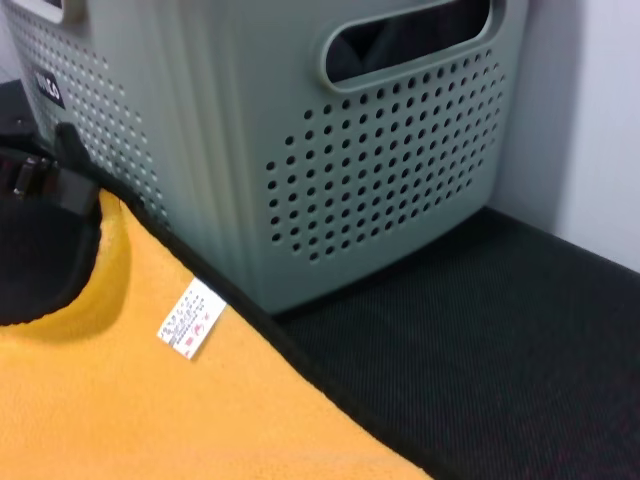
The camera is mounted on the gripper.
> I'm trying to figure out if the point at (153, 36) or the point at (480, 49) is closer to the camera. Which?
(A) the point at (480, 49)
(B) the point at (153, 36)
B
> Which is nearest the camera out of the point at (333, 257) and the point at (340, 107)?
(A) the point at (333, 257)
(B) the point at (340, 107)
B
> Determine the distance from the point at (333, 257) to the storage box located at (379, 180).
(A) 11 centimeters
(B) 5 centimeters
B
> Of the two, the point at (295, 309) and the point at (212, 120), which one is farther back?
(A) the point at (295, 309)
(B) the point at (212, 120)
A
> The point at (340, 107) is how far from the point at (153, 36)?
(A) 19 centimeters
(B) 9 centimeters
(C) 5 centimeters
B
